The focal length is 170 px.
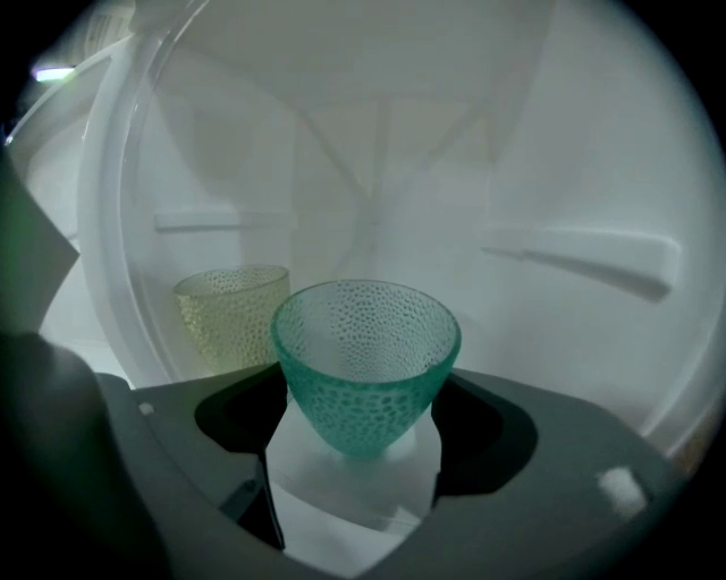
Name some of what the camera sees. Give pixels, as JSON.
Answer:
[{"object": "green cup", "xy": [365, 363]}, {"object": "yellow cup", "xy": [230, 313]}]

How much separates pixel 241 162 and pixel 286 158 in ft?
0.188

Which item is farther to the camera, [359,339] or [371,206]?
[371,206]

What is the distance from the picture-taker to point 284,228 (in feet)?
0.611

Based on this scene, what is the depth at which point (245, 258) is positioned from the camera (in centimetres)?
15.1

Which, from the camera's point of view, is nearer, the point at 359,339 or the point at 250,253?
the point at 359,339

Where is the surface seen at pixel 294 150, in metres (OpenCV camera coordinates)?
(-0.080, -0.161, 0.162)

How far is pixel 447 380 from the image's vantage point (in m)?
0.062

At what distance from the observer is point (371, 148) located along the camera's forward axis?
14.4 cm

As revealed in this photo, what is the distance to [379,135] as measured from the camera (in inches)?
5.38

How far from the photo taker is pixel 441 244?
0.149 meters

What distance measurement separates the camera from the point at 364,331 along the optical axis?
102 mm

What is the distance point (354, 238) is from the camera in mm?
181

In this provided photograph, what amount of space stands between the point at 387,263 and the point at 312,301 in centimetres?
10.7

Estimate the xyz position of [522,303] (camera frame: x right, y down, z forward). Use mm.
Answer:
(136, 14, 115)

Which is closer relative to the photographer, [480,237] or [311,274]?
[480,237]

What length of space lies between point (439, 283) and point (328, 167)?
6.70 inches

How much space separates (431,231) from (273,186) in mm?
174
